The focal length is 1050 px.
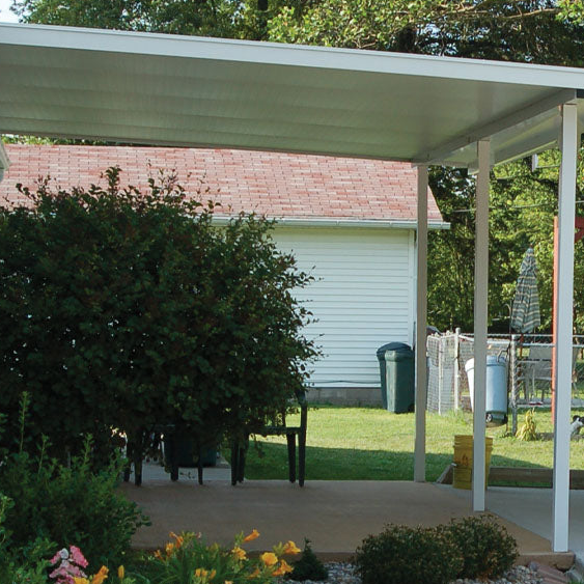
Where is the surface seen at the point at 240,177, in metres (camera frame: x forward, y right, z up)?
(20.47, -1.01, 2.22)

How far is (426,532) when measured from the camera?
627cm

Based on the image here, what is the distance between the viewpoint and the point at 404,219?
62.6ft

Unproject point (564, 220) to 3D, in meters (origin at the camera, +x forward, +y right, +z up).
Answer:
(7.01, 1.80, 0.47)

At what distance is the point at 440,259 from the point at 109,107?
81.8 ft

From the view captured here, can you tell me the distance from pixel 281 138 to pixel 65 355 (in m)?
3.70

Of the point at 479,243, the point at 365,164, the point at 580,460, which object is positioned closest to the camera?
the point at 479,243

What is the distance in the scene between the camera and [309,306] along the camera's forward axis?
19444mm

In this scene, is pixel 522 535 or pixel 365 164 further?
pixel 365 164

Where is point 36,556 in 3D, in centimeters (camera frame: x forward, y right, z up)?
(330, -80, -83)

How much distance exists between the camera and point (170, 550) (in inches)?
167

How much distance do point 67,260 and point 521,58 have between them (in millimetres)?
18043

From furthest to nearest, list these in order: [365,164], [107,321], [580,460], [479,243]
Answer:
[365,164], [580,460], [479,243], [107,321]

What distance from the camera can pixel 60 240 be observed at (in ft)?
21.2

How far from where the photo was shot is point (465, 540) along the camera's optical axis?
6.27m

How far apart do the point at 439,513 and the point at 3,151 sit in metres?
7.74

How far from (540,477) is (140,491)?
392 cm

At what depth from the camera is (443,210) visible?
28.0m

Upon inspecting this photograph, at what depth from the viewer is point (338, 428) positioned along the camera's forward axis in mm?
15616

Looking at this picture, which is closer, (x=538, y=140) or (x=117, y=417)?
(x=117, y=417)

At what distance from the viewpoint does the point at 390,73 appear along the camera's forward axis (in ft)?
21.3

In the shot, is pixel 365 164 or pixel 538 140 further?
pixel 365 164

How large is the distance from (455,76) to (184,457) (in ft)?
18.6
